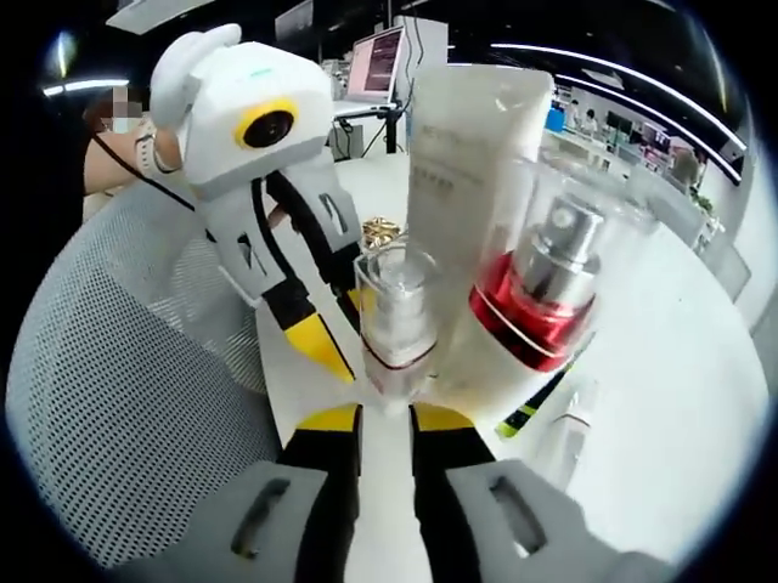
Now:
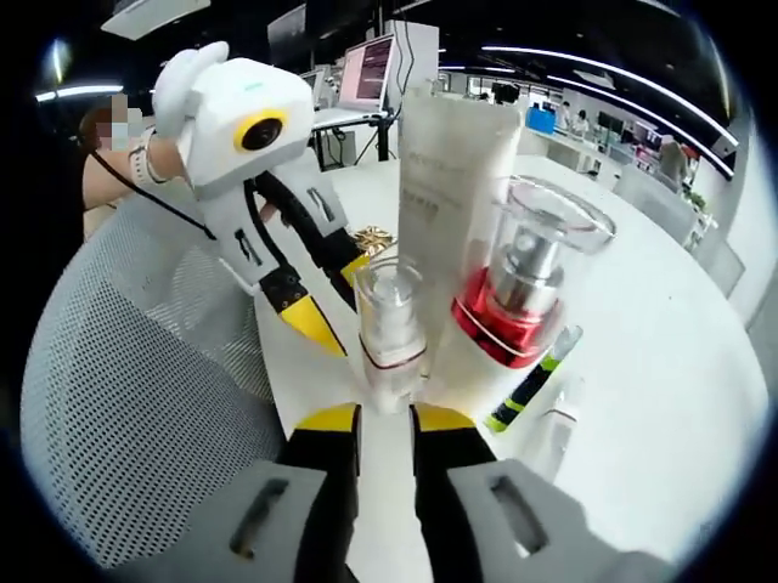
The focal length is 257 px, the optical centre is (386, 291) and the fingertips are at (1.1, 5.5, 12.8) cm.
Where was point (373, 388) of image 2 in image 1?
[378, 389]
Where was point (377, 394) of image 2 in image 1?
[381, 395]
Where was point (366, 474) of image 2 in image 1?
[367, 474]
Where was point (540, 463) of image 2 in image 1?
[552, 471]
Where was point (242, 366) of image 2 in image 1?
[243, 360]
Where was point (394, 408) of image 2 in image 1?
[399, 410]
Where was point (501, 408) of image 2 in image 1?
[514, 413]
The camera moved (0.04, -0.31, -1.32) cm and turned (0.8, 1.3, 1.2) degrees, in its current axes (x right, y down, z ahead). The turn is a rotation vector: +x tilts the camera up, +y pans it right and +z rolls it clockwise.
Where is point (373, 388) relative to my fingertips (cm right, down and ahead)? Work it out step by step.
Match in image 1: (378, 389)
Lens distortion: small
Corrected for the turn = (378, 389) rotated by (-0.8, -1.3, -1.2) degrees = (374, 393)
Shift in y = 393 - 388 = 5 px, too small to triangulate
Depth by eye ≈ 14.1 cm
Right of the camera ≈ -0.7 cm
Down from the camera ≈ 5.6 cm
From the fingertips = (right, down, depth) - fingertips = (-0.7, 5.6, 14.1) - (1.1, 5.5, 12.8) = (-1.8, 0.1, 1.3) cm
Between the fingers? maybe
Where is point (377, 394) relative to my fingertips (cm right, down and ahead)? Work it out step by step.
Match in image 1: (381, 395)
Lens distortion: small
Corrected for the turn = (381, 395) rotated by (-0.8, -1.3, -1.2) degrees = (377, 399)
Shift in y = 399 - 394 = 5 px, too small to triangulate
Depth by eye ≈ 14.4 cm
Right of the camera ≈ -0.5 cm
Down from the camera ≈ 6.1 cm
From the fingertips = (right, down, depth) - fingertips = (-0.5, 6.1, 14.4) - (1.1, 5.5, 12.8) = (-1.6, 0.6, 1.6) cm
Between the fingers? no
